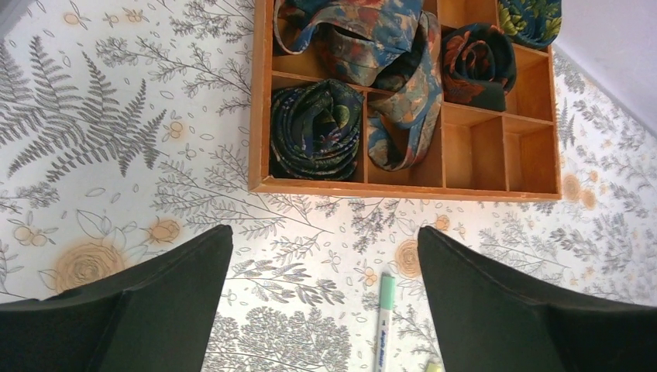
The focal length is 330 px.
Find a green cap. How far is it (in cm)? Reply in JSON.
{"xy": [386, 300], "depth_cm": 32.2}
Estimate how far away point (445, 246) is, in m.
0.114
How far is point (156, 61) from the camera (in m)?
0.268
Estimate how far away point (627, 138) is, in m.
0.532
